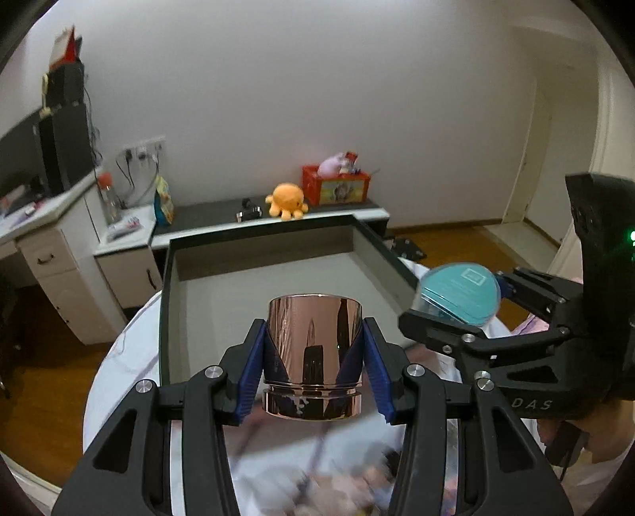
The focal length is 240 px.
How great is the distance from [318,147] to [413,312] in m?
1.301

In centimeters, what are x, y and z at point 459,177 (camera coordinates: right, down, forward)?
(129.2, -73.5, 176.7)

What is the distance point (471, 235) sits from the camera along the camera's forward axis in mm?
2062

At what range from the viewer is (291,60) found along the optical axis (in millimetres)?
897

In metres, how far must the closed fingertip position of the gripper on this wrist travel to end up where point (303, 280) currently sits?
0.205

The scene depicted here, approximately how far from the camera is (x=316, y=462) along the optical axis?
15.4 centimetres

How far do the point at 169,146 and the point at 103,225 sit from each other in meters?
0.504

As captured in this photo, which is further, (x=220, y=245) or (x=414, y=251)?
(x=414, y=251)

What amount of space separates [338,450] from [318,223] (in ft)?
0.976

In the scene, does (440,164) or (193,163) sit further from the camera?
(440,164)

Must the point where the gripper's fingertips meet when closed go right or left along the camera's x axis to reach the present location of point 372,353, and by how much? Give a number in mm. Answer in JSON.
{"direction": "right", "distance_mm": 25}

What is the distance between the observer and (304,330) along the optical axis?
9.4 centimetres

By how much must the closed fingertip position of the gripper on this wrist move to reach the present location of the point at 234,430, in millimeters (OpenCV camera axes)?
(-68, 115, 40)

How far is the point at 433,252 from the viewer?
5.685ft

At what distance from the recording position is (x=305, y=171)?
50.08 inches

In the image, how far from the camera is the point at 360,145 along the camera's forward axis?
4.350 feet

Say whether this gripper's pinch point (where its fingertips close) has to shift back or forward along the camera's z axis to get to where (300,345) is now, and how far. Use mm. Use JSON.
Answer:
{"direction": "back", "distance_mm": 39}

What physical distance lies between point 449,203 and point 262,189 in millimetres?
1653

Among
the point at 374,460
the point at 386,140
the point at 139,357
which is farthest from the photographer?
the point at 386,140

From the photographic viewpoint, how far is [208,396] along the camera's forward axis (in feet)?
0.201

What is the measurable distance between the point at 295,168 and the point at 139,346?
4.049 feet

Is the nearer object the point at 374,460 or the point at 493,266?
the point at 374,460

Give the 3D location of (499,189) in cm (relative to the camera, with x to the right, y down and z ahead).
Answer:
(214.9, -81.7, 210.2)

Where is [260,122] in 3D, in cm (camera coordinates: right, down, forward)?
(-25.2, -69.2, 106.3)

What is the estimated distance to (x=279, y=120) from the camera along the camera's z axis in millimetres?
1087

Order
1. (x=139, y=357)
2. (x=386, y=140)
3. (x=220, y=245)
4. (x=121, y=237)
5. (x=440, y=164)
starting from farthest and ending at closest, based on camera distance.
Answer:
(x=440, y=164) > (x=386, y=140) > (x=121, y=237) > (x=220, y=245) > (x=139, y=357)

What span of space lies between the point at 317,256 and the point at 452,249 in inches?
73.40
